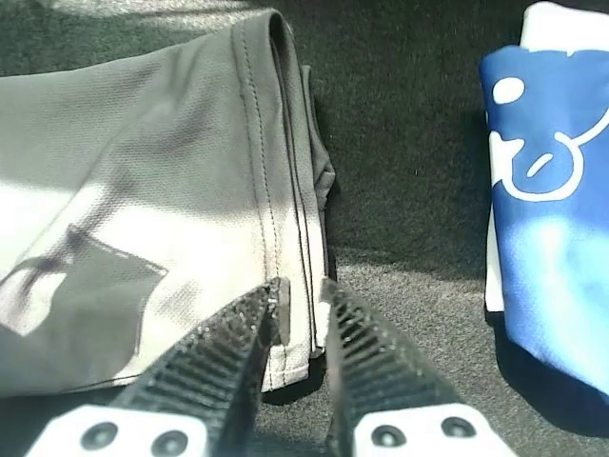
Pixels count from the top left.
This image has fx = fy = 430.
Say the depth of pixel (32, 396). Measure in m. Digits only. 0.223
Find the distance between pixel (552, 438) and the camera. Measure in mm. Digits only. 214
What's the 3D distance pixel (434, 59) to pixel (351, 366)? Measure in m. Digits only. 0.195
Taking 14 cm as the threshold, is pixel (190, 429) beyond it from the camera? No.
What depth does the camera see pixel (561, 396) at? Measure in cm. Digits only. 21.5
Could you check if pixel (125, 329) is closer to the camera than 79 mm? No.
